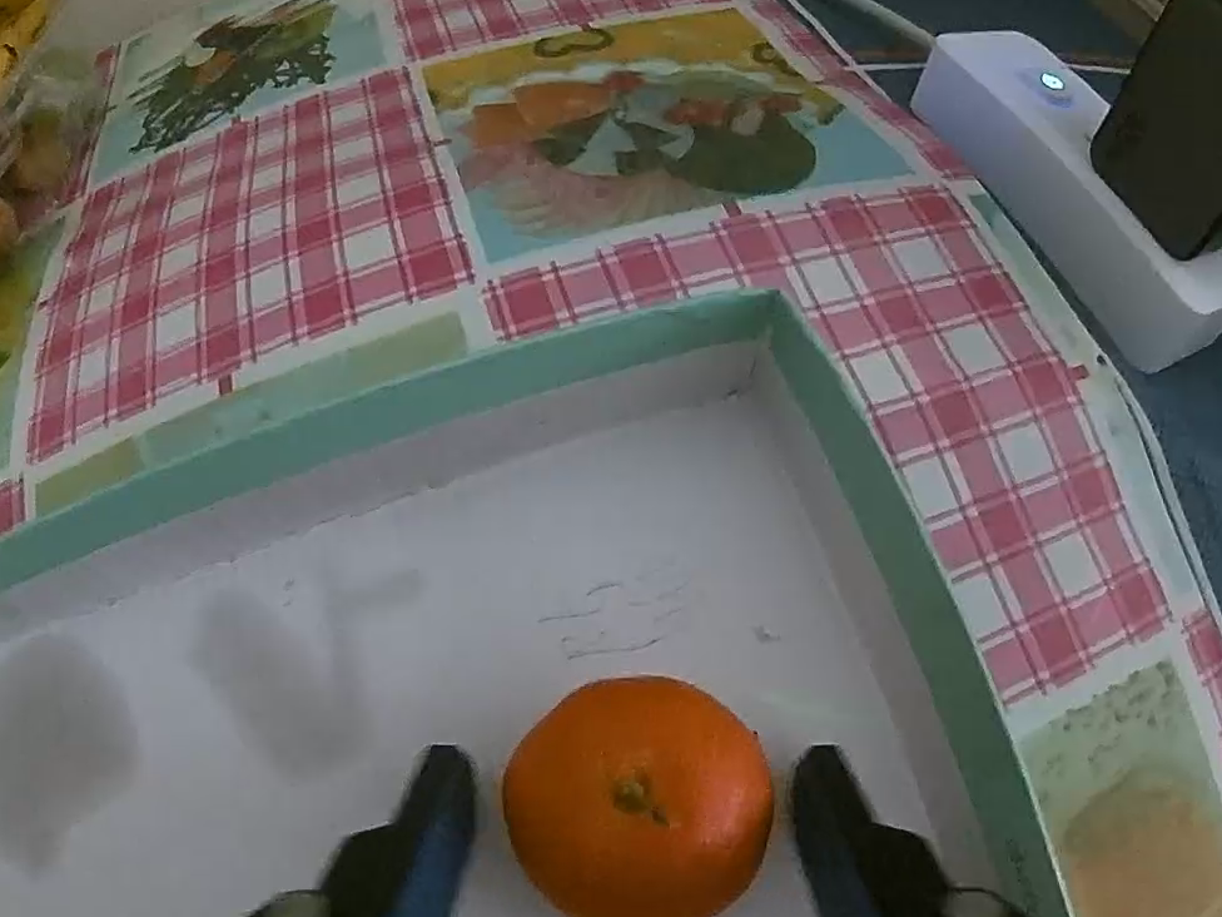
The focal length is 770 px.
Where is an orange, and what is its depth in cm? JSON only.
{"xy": [641, 801], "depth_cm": 9.6}
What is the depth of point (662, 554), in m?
0.14
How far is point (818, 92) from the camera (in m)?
0.20
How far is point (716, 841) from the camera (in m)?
0.10
